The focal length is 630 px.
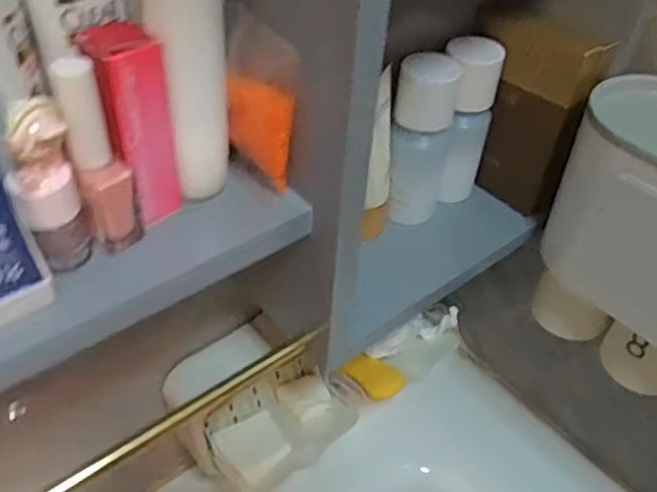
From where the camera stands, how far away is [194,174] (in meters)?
0.323

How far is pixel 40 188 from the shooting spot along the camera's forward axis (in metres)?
0.263

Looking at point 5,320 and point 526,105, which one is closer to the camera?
point 5,320

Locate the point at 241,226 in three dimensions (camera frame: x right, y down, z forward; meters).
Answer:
(-0.046, -0.010, 0.331)

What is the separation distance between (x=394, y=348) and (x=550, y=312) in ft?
0.451

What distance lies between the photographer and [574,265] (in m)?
0.466

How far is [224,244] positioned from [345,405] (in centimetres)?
26.0

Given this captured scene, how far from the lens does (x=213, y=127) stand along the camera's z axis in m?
0.317

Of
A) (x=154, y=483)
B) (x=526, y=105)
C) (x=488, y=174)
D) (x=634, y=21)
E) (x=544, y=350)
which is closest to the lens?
(x=634, y=21)

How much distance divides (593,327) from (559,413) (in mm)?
213

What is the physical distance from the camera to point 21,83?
10.12 inches

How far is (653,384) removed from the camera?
0.473 metres

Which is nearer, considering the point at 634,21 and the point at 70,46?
the point at 70,46

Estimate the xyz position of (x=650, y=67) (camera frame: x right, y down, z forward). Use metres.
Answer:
(0.234, -0.130, 0.464)

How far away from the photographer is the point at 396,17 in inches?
17.70

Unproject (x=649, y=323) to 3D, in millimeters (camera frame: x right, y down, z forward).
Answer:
(221, 54, 433)

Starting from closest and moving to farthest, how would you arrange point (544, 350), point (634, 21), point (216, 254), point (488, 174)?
point (216, 254) → point (634, 21) → point (488, 174) → point (544, 350)

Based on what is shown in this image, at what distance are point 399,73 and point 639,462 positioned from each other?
18.02 inches

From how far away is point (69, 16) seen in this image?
0.263 meters

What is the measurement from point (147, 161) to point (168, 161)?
1.3cm

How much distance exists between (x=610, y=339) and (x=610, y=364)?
22mm

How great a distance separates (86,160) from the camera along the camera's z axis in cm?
27.8

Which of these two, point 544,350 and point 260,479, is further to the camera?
point 544,350
